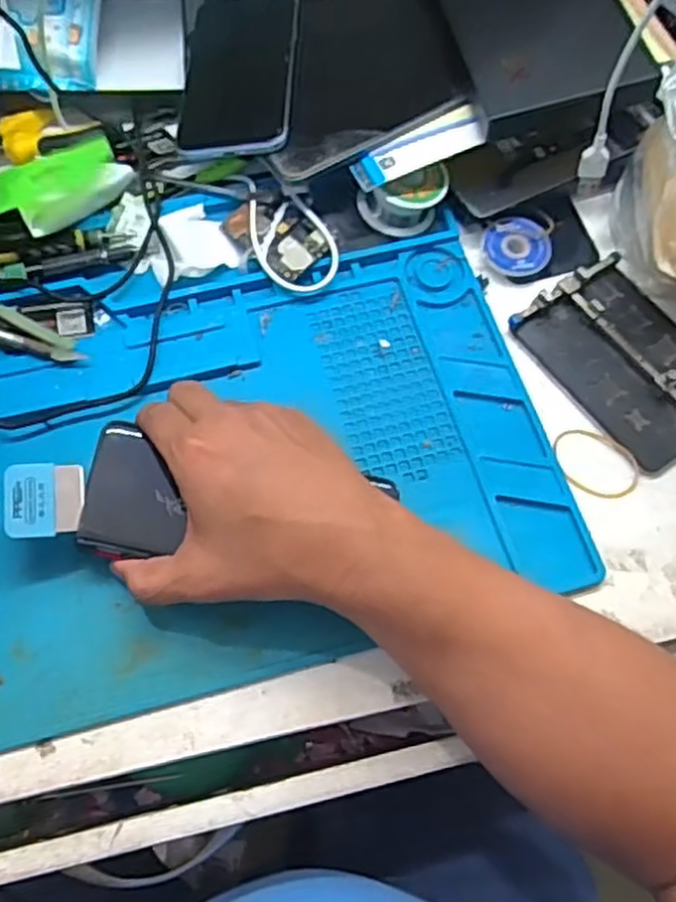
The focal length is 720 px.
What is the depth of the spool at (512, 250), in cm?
48.2
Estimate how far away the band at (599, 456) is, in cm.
43.6
